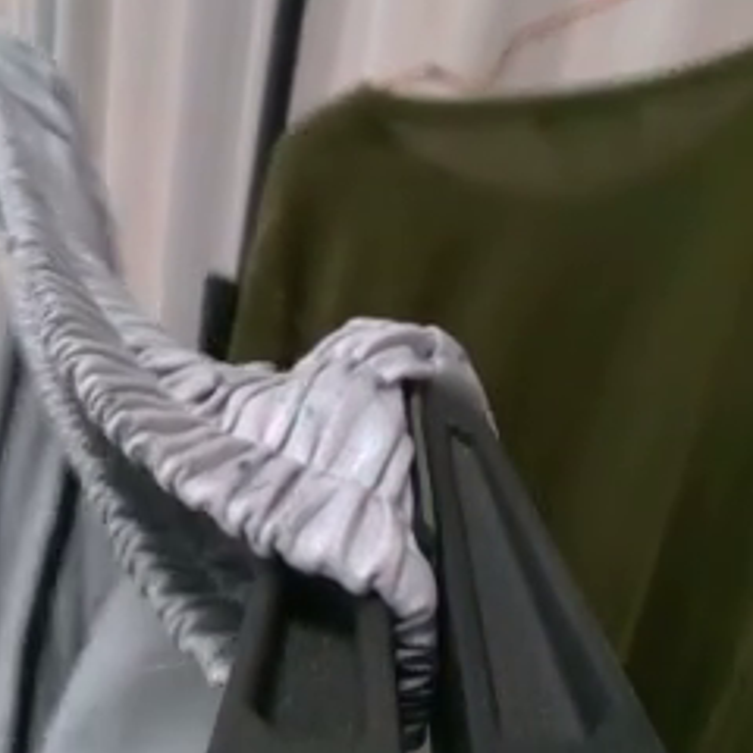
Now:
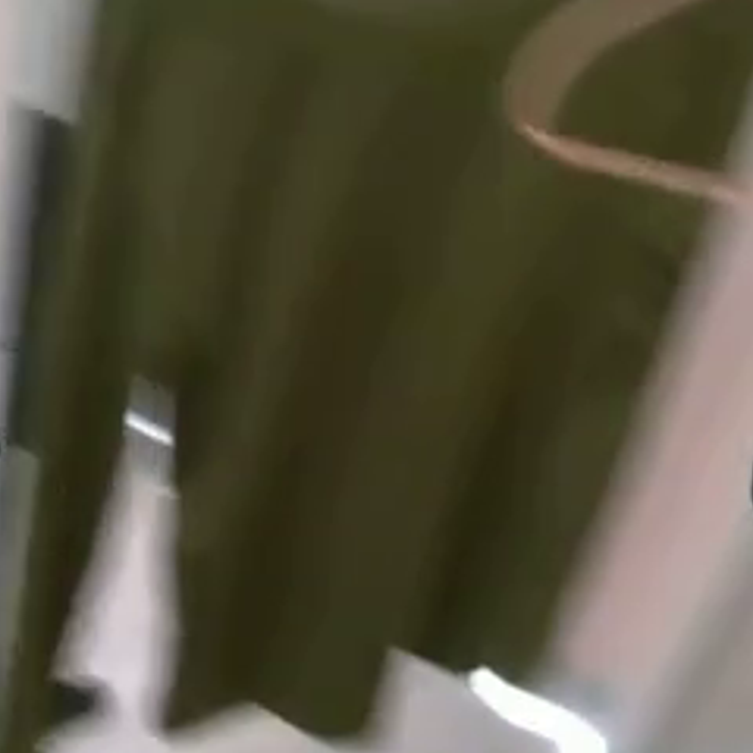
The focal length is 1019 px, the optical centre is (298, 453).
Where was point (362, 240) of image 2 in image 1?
[548, 411]
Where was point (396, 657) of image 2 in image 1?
out of view
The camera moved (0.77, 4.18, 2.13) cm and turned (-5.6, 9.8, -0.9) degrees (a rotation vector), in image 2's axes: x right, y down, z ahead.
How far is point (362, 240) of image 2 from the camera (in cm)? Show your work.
Match in image 1: (548, 411)
Lens distortion: small
With the camera's turn undone = (548, 411) rotated by (5.6, -9.8, 0.9) degrees = (372, 315)
Disparity in y = 315 - 240 = 75 px
Pixels from centre = 315 - 453 = -138 px
Depth = (focal length * move down - pixels from centre * move ahead) / disparity = (1019 * 4.18 - (-138) * 2.13) / 75 = (4259.42 - (-293.94)) / 75 = 4553.36 / 75 = 60.7 cm
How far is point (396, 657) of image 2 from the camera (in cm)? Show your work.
Match in image 1: out of view, so can't triangulate
Depth: about 76.0 cm
